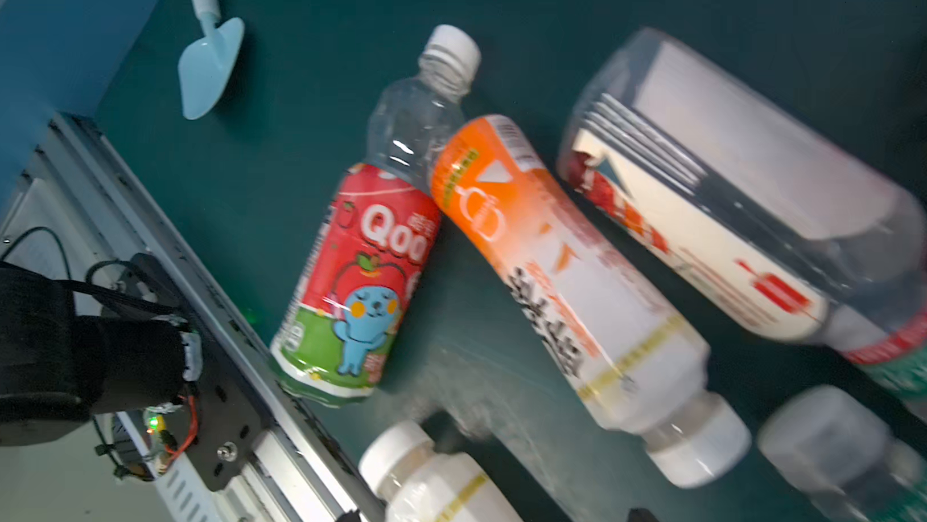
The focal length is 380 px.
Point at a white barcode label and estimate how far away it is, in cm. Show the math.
Position in the image: (511, 138)
Opposite edges: (497, 115), (532, 169)
Apparent span = sqrt((532 - 497)^2 + (169 - 115)^2) = 64 px
Real span: about 3.3 cm
Distance from the camera = focal length * real span / apparent span = 380 * 3.3 / 64 = 19.6 cm
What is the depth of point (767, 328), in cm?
16.3
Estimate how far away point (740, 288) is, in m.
0.159
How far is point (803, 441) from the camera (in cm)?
15.2
